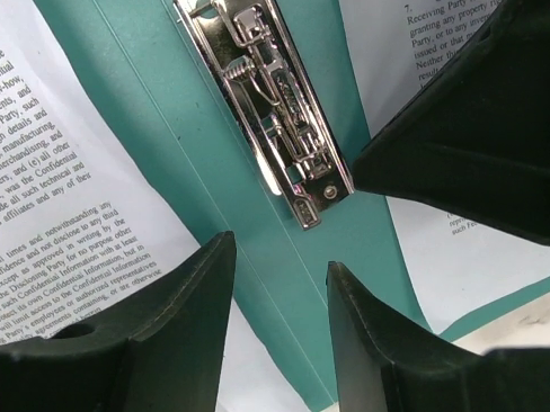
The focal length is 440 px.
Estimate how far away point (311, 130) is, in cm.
17.4
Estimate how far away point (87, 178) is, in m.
0.168
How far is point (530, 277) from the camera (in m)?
0.226
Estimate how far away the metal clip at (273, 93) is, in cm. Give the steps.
True size ≈ 3.2 cm
Edge pixels: (231, 112), (307, 79)
Size in pixels = √((307 − 231)² + (112 − 79)²) = 83 px
Depth = focal length × true size / size in pixels = 440 × 3.2 / 83 = 17.0 cm
